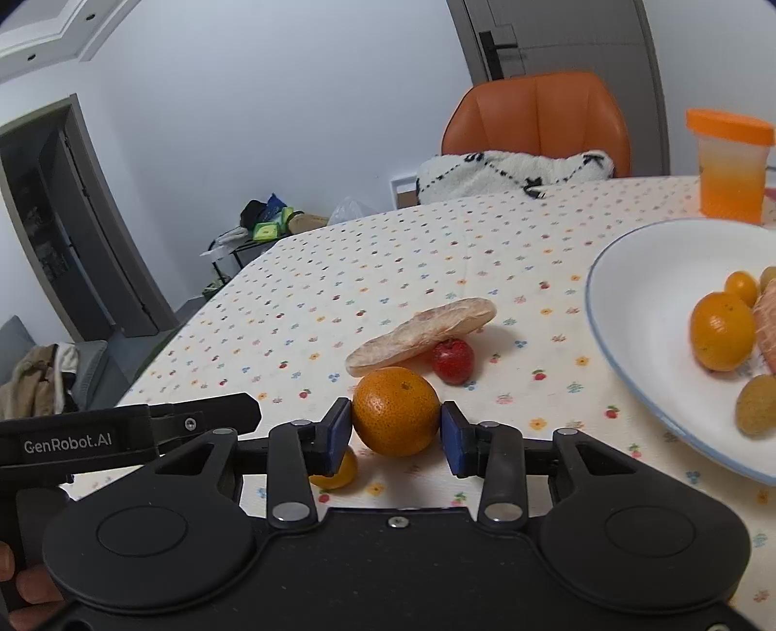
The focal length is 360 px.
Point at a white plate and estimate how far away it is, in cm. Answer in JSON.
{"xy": [630, 272], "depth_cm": 17.9}
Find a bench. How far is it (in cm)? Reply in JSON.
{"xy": [339, 272], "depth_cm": 36.1}
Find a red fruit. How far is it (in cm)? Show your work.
Location: (453, 359)
Endpoints: (452, 339), (452, 385)
Apparent size = 385 − 339 = 46 px
True size ≈ 2.4 cm
Distance = focal length × true size ÷ apparent size = 360 × 2.4 ÷ 46 = 18.8 cm
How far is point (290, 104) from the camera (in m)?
1.485
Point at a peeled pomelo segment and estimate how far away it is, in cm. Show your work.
Location: (421, 331)
Endpoints: (345, 364), (493, 304)
Apparent size = √((493 − 345)² + (364 − 304)²) = 160 px
True size ≈ 8.7 cm
Distance = focal length × true size ÷ apparent size = 360 × 8.7 ÷ 160 = 19.6 cm
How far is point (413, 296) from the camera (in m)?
0.279
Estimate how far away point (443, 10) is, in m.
1.097
